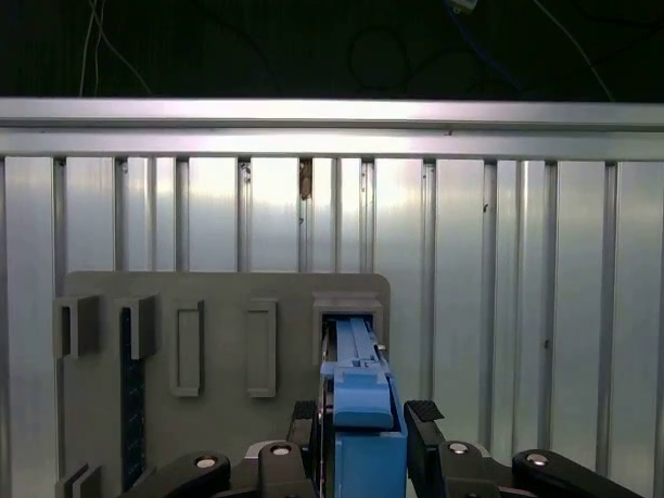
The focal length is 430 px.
Point (53, 168) is how far from point (184, 282)? Report lengths in cm. No need to be exact. 12
Tell me whether point (278, 81) is closer to the camera than point (259, 272). (Y/N) N
Please report the distance between the lens and point (233, 39). Report lengths in cm. No need to be exact. 109
Along the viewing direction, how far away is point (507, 359)? Report lengths in cm. No need to be exact. 28
Estimate the distance between the camera and point (184, 282). Report lengths in cm. No need to be exact. 27
How far into the scene is point (200, 106), counting from the camera? Report lengths in cm. No need to be exact. 28
depth from camera for point (53, 168)
Report lengths in cm. No need to be exact. 28
